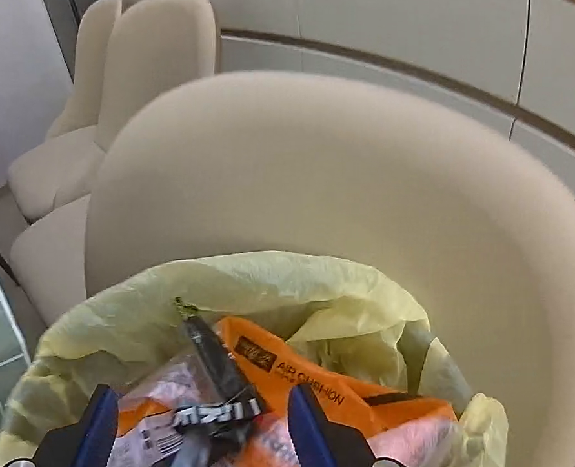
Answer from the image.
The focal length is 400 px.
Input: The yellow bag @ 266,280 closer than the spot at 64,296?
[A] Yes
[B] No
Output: A
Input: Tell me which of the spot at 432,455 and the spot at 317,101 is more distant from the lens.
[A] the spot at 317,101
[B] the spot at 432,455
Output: A
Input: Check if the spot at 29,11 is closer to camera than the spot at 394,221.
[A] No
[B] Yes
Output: A
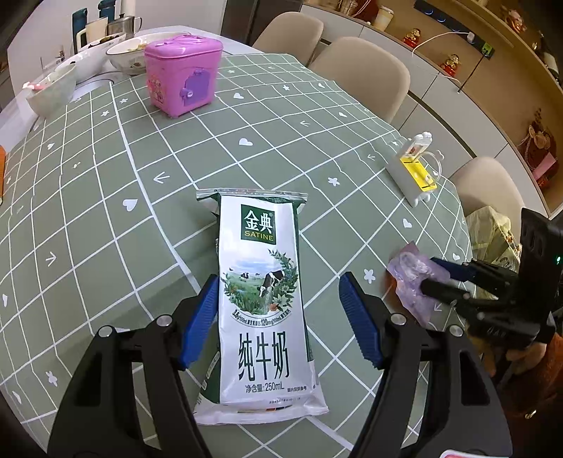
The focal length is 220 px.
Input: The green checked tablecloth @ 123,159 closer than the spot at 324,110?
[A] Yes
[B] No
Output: A
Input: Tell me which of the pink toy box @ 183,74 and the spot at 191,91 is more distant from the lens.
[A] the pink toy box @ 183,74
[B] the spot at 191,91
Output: B
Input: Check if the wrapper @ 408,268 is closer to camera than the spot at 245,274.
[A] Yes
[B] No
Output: B
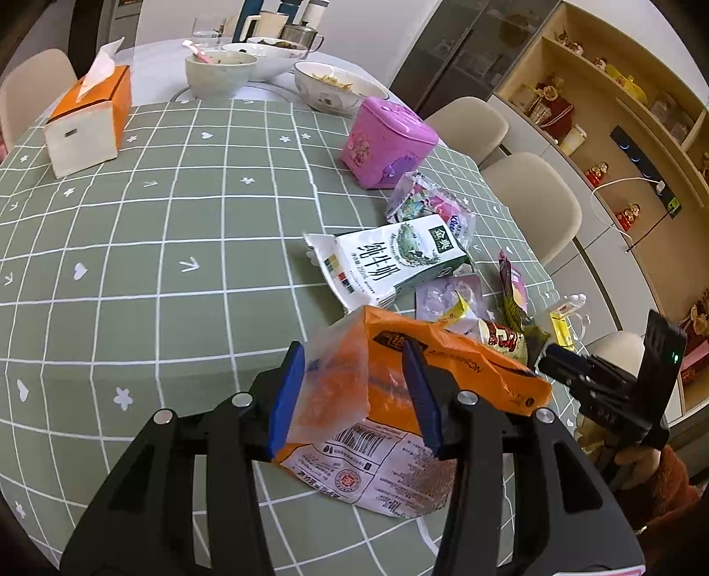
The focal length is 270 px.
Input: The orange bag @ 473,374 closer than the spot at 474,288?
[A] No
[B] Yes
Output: B
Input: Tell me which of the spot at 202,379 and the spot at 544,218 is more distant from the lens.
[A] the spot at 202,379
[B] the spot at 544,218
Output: B
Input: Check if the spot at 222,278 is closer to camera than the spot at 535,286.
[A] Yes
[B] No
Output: A
